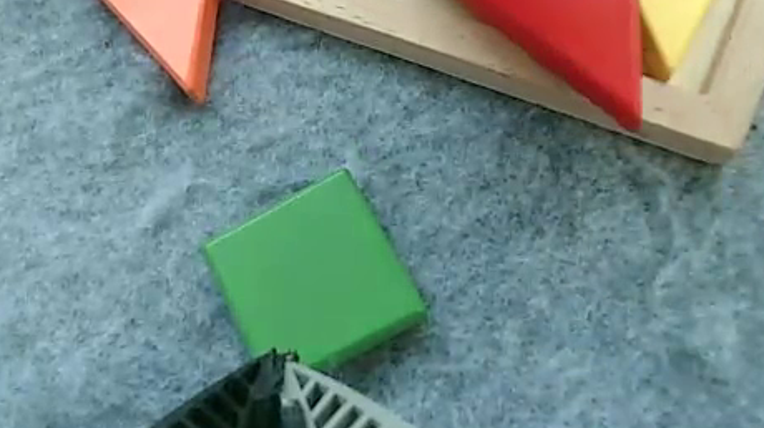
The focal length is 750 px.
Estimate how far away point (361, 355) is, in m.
0.154
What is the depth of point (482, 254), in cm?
15.6
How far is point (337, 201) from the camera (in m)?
0.154
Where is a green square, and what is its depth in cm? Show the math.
Pixel: (314, 281)
Endpoints: (237, 324), (388, 241)
Apparent size = √((388 - 237)² + (324 - 241)²) = 172 px
Physical size ≈ 3.5 cm
Depth = focal length · physical size / apparent size = 750 · 3.5 / 172 = 15.3 cm
